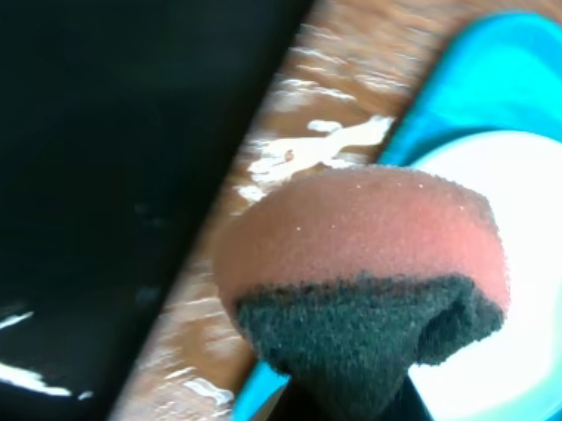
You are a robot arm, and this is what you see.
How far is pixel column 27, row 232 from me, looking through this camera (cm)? Depth: 23.7 centimetres.
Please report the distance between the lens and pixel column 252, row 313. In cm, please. Maybe 7.1 centimetres.
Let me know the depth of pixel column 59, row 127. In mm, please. Around 230 millimetres.
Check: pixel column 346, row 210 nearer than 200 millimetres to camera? Yes
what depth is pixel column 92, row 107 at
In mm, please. Roughly 230 millimetres from the viewpoint.
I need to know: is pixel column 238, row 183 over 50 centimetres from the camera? No
